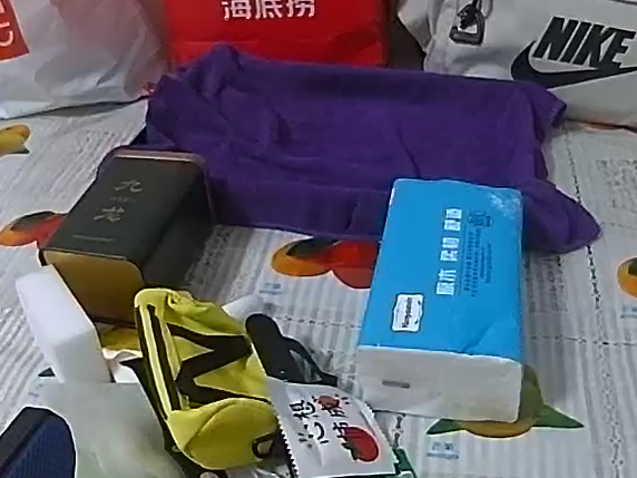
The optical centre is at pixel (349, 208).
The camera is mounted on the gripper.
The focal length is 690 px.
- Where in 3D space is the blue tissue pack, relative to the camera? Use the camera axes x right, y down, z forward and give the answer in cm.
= (3.8, 6.2, 35.2)
